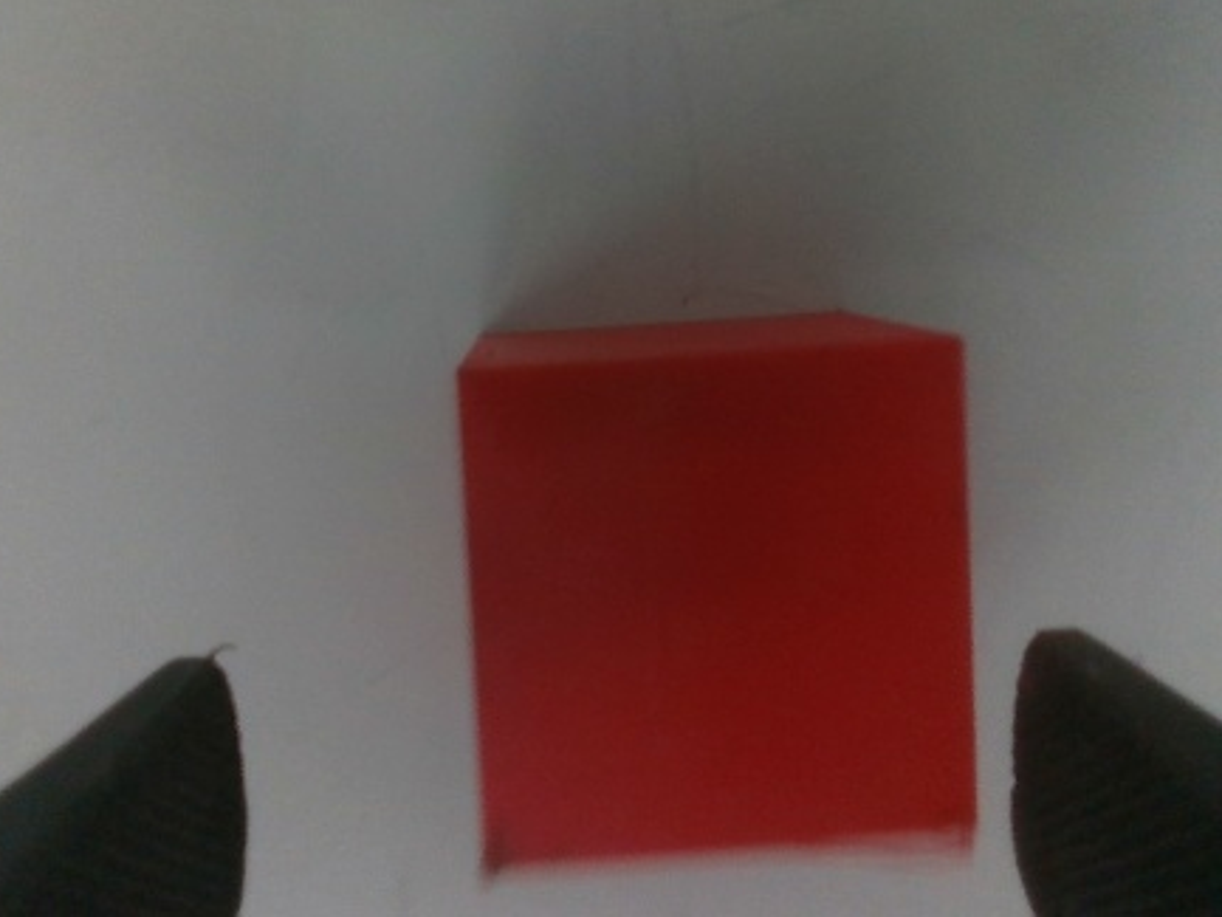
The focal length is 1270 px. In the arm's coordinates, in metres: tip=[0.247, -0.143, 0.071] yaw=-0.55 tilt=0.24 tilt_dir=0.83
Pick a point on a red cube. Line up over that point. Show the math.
Red cube: at (718, 579)
Where the gripper would land: (640, 704)
Gap right in the picture ≈ 0.008 m
Gap up in the picture ≈ 0.012 m
Picture right, in the arm's axes = (cos(yaw), sin(yaw)) = (cos(-0.55), sin(-0.55)) = (0.853, -0.523)
Picture up, in the arm's axes = (-sin(yaw), cos(yaw)) = (0.523, 0.853)
Move = gap right * picture right + gap up * picture up = 0.008 * (0.853, -0.523) + 0.012 * (0.523, 0.853) = (0.013, 0.006) m
Goal = tip + move = (0.247, -0.143) + (0.013, 0.006) = (0.260, -0.137) m
Distance to move = sqrt(0.013^2 + 0.006^2) = 0.014 m
Lined up already (within 0.02 m)? 0.014 < 0.02, so yes
